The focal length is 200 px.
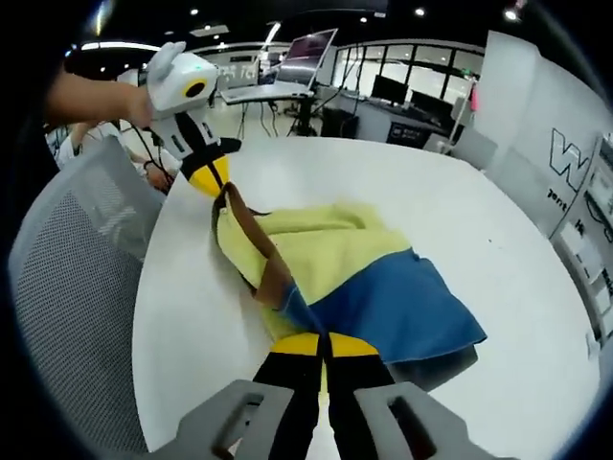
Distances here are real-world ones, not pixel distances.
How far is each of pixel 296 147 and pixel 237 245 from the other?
390mm

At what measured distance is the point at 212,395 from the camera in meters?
0.112

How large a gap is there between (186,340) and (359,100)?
2.748 meters

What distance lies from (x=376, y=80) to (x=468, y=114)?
4.246ft

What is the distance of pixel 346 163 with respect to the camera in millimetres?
437

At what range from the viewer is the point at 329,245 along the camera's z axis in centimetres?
19.6

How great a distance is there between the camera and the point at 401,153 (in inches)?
22.79

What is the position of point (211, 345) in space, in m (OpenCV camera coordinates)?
(-0.094, 0.093, 0.144)

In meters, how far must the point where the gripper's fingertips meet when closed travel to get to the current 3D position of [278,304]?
0.041

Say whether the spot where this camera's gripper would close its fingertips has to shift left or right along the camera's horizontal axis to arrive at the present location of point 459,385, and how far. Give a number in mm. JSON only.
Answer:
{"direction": "right", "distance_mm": 136}

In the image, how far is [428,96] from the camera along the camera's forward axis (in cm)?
245.3

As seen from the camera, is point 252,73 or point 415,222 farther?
point 252,73

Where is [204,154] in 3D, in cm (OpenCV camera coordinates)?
(-13.2, -9.9, 19.5)

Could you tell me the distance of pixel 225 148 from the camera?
40.9 cm

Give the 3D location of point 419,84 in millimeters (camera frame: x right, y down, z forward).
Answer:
(1992, -3049, 2736)

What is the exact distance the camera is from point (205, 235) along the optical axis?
0.763 ft

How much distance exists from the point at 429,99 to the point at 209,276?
12.727ft

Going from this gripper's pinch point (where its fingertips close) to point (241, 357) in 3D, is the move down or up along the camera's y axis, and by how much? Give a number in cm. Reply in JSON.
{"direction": "down", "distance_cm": 4.5}

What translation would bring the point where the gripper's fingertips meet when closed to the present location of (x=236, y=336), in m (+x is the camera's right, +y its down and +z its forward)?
(-0.083, 0.031, 0.027)

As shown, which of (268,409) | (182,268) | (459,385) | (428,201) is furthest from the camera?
(428,201)

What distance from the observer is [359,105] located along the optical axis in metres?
2.070

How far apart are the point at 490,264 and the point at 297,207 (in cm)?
35.7

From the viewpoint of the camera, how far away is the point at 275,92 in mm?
480

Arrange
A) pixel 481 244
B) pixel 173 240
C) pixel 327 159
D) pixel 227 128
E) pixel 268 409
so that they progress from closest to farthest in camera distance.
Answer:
pixel 268 409 < pixel 173 240 < pixel 481 244 < pixel 327 159 < pixel 227 128

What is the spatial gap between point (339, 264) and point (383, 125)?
7.103ft

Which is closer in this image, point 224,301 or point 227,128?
point 224,301

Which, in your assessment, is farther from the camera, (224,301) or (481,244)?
(481,244)
